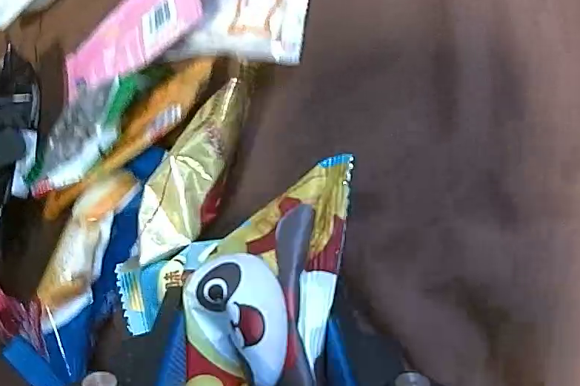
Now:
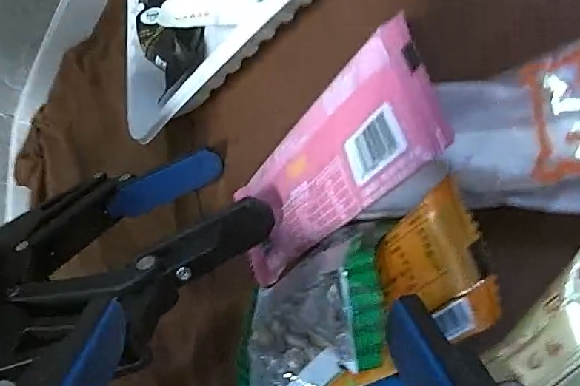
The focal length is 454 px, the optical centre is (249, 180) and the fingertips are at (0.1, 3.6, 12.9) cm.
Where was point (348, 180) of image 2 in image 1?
[139, 41]
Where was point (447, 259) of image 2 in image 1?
[186, 84]
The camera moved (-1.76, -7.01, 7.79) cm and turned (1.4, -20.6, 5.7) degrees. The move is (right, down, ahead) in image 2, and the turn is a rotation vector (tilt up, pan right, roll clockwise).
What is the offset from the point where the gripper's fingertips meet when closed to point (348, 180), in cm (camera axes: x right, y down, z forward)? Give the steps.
Same point in image 1: (139, 41)
Lens distortion: too large to triangulate
Depth ≈ 14.5 cm
Right of the camera = (x − centre x) × depth / focal length = (348 − 249) × 14.5 / 454 = 3.2 cm
Down from the camera = (y − centre y) × depth / focal length = (180 − 180) × 14.5 / 454 = 0.0 cm
Offset = (right, down, depth) − fingertips = (3.2, 0.0, 14.5) − (0.1, 3.6, 12.9) = (3.1, -3.6, 1.6) cm
Between the fingers? no
